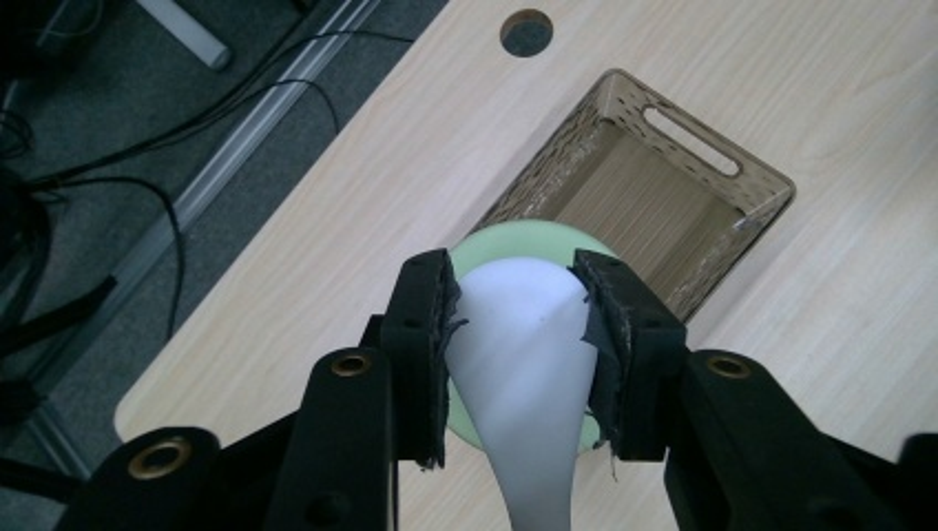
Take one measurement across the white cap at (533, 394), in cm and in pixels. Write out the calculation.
True size ≈ 2.6 cm
Edges: (452, 382), (587, 403)
Size in the image = √((587 - 452)² + (403 - 382)²) = 137 px
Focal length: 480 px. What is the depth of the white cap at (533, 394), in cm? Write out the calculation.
Depth = focal length · true size / size in the image = 480 · 2.6 / 137 = 9.1 cm
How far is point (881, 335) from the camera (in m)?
0.357
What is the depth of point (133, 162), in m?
1.252
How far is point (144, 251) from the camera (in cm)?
120.9
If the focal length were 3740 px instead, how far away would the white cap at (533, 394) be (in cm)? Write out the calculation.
Depth = focal length · true size / size in the image = 3740 · 2.6 / 137 = 71.0 cm
